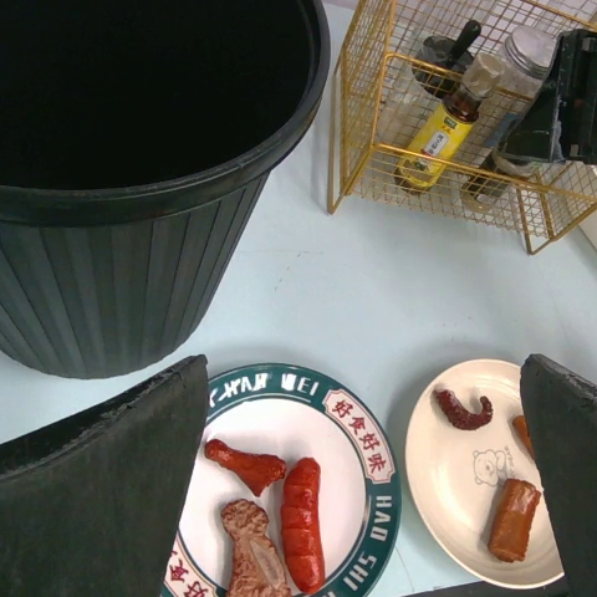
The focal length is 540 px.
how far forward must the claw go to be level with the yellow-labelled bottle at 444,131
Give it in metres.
0.352 m
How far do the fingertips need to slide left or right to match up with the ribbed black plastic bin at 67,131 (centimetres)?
22.4 cm to the left
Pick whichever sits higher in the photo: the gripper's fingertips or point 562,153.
point 562,153
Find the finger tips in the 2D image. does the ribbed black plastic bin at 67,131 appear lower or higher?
higher
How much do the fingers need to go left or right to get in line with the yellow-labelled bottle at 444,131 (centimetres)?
7.1 cm to the right
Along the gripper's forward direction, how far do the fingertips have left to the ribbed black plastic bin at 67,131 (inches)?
10.7 in
